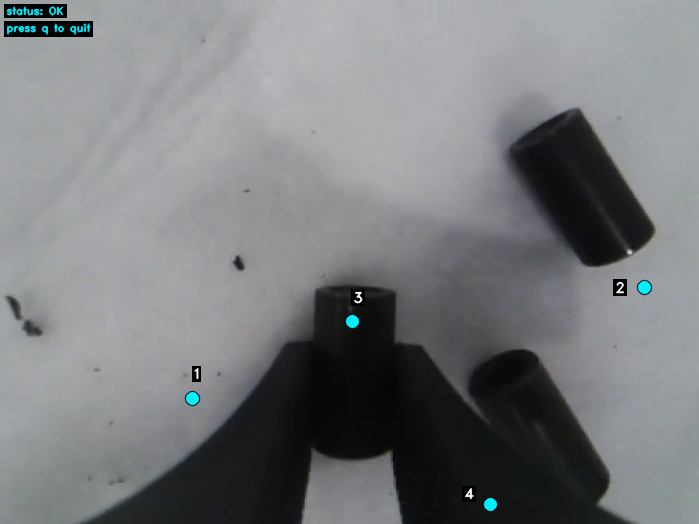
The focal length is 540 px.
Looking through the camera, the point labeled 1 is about 5 inches away.
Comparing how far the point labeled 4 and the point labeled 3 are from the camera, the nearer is the point labeled 4.
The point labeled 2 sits 6 inches from the camera.
